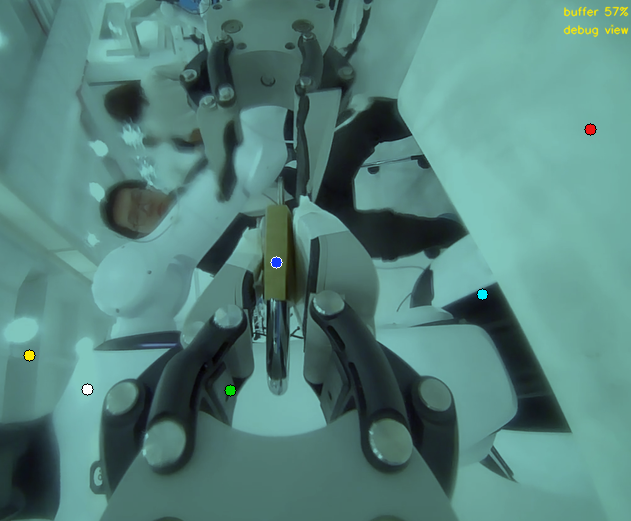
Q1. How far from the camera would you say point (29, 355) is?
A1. 3679 mm

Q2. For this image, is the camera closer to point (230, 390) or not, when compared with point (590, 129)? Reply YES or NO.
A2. YES

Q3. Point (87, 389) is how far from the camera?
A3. 336 mm

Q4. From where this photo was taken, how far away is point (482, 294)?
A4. 736 mm

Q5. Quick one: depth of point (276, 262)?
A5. 109 mm

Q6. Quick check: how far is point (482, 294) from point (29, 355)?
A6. 5342 mm

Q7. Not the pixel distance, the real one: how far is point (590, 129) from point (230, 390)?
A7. 347 mm

